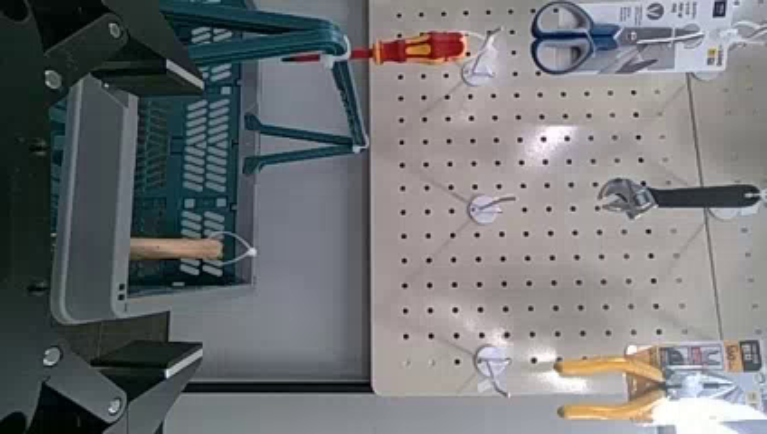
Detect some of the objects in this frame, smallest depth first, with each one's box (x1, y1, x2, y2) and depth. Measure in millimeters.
1. wooden handle tool: [130, 239, 223, 260]; 317 mm
2. yellow pliers: [554, 356, 740, 421]; 352 mm
3. adjustable wrench: [597, 179, 763, 219]; 378 mm
4. blue scissors: [532, 2, 704, 74]; 400 mm
5. red screwdriver: [284, 31, 469, 65]; 418 mm
6. white hook: [474, 345, 512, 398]; 443 mm
7. white pegboard: [371, 0, 718, 396]; 466 mm
8. white hook: [469, 195, 516, 226]; 466 mm
9. white pegboard: [691, 2, 767, 338]; 478 mm
10. white hook: [461, 27, 503, 87]; 492 mm

